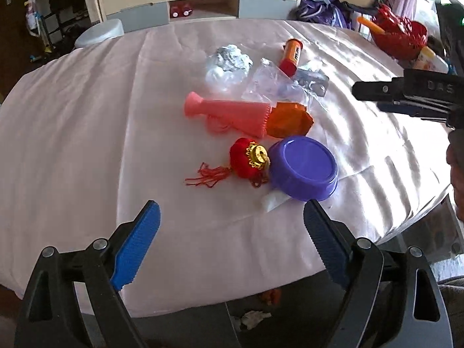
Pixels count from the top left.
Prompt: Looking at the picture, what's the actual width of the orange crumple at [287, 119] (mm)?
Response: I'd put it at 46mm.

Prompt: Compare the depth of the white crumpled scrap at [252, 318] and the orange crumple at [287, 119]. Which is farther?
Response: That would be the white crumpled scrap.

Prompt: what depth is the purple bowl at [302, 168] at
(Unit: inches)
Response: I'd estimate 7in.

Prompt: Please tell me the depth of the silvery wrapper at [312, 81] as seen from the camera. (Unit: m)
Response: Roughly 0.26m from the viewpoint.

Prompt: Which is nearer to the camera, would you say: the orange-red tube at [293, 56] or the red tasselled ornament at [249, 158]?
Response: That's the red tasselled ornament.

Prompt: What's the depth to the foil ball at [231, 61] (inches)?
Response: Somewhere near 10in.

